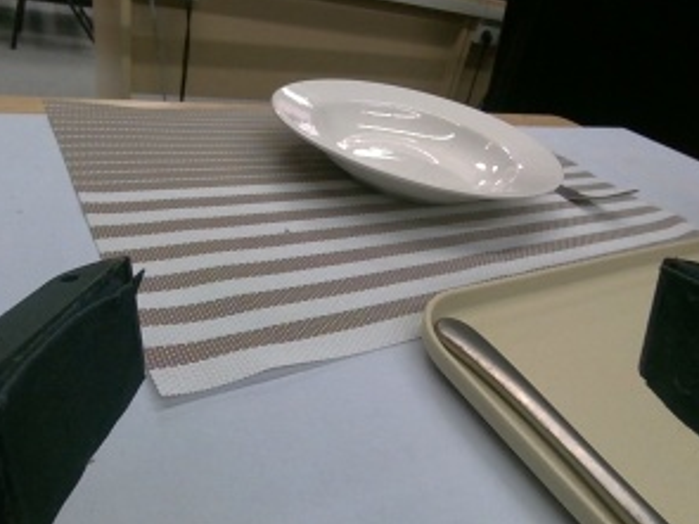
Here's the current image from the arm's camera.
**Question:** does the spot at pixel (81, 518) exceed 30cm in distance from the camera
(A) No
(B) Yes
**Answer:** (A)

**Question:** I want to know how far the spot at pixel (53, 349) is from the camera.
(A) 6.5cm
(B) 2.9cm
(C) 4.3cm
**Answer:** (A)

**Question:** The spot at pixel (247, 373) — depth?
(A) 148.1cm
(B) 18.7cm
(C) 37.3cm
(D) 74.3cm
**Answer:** (B)

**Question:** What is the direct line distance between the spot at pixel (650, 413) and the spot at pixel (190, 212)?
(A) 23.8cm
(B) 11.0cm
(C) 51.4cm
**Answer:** (A)

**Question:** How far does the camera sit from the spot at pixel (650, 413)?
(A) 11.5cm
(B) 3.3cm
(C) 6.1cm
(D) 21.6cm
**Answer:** (D)

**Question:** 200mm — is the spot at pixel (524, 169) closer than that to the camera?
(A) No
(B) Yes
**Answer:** (A)

